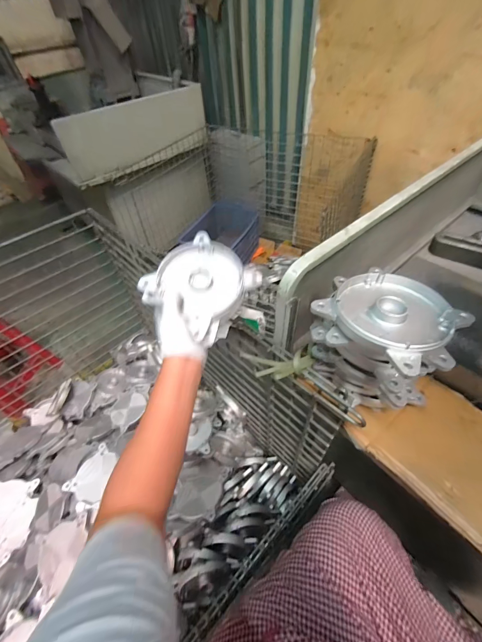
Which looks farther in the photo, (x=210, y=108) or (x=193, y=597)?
(x=210, y=108)

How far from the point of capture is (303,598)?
16.30 inches

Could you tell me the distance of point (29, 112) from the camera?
70.97 inches

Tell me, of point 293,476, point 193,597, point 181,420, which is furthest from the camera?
point 293,476

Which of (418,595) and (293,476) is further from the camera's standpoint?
(293,476)

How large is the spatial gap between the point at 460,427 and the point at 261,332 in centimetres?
39.8

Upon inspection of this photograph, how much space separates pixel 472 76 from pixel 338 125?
54.6cm

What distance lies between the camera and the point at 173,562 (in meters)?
0.741

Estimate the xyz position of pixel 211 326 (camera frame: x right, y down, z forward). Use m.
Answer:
(-0.046, 0.009, 0.428)

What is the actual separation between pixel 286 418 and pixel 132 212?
124.0 centimetres

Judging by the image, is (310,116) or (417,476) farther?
(310,116)

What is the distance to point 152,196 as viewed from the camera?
1.450 meters

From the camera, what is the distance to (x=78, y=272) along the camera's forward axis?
3.390 ft

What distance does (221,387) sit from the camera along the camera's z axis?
924 millimetres

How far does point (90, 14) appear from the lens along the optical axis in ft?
5.224

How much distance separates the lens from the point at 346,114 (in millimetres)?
1330

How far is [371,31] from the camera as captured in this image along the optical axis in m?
1.097

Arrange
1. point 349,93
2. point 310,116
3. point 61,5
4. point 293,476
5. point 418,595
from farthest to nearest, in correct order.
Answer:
point 61,5 > point 310,116 > point 349,93 > point 293,476 > point 418,595

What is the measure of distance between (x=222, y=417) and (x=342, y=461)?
43.4cm

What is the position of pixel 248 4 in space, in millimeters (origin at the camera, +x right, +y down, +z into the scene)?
(37, -1632, 1418)

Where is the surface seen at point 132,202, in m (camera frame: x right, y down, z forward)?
(-0.531, -0.581, 1.352)

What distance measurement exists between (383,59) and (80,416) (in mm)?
1890

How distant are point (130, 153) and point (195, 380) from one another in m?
1.600
